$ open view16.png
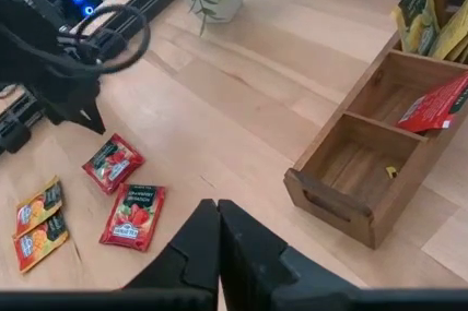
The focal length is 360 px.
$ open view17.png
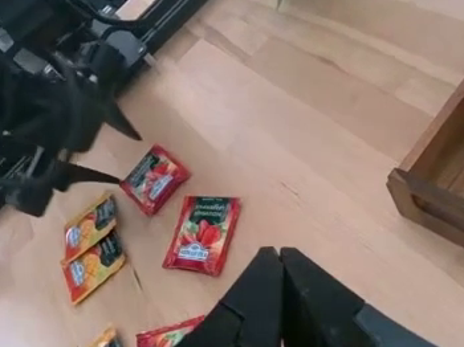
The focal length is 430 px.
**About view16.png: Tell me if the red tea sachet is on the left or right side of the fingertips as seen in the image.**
right

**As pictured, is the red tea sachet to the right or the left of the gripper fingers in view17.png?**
left

